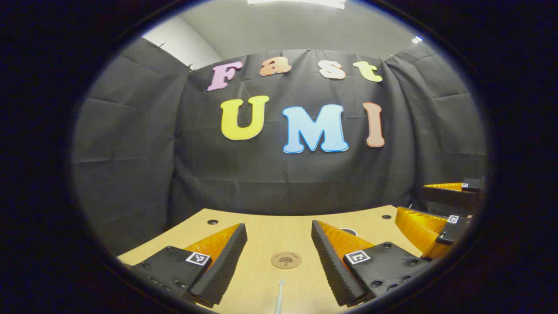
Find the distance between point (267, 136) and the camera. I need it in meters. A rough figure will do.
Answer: Around 0.89 meters
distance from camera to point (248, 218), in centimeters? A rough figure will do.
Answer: Around 68 centimeters
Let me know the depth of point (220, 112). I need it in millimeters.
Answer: Around 923 millimeters
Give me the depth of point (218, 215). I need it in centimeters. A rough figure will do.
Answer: Around 69 centimeters
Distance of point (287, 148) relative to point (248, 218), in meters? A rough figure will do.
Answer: Around 0.52 meters
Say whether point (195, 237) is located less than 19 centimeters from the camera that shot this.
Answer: Nope
